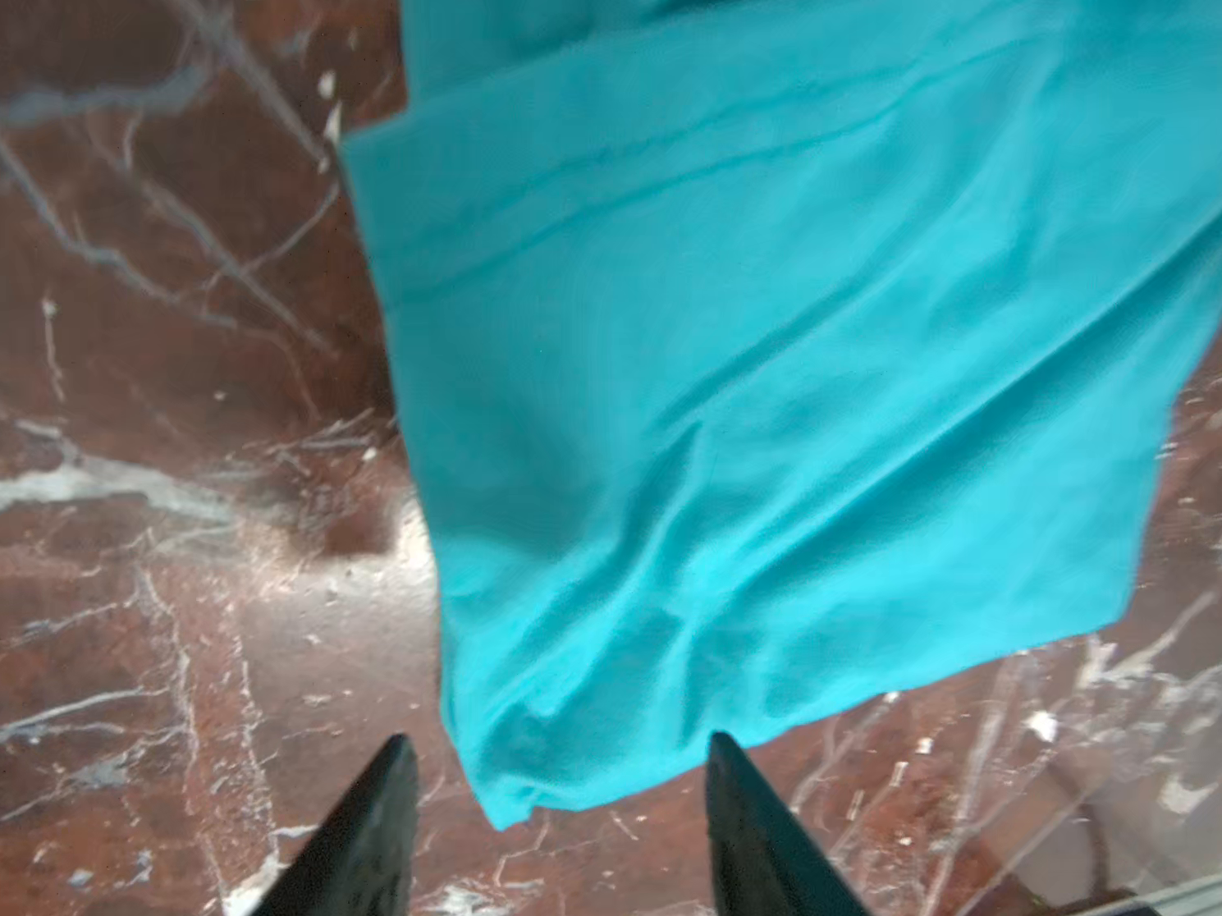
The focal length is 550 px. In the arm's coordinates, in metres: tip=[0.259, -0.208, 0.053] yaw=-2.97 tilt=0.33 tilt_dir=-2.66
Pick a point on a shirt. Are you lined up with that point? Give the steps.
Shirt: pixel (796, 389)
Spot straight below the gripper: (506, 639)
Error right in the image ~ 0.065 m
Error up in the image ~ 0.051 m
Image right, in the arm's axes = (cos(yaw), sin(yaw)) = (cos(-2.97), sin(-2.97)) = (-0.985, -0.171)
Image up, in the arm's axes = (-sin(yaw), cos(yaw)) = (0.171, -0.985)
Move = error right * image right + error up * image up = 0.065 * (-0.985, -0.171) + 0.051 * (0.171, -0.985) = (-0.055, -0.061) m
Goal = tip + move = (0.259, -0.208) + (-0.055, -0.061) = (0.204, -0.269) m
Distance to move = sqrt((-0.055)**2 + (-0.061)**2) = 0.082 m
Lined up (within 0.02 m)? 0.082 >= 0.02, so no
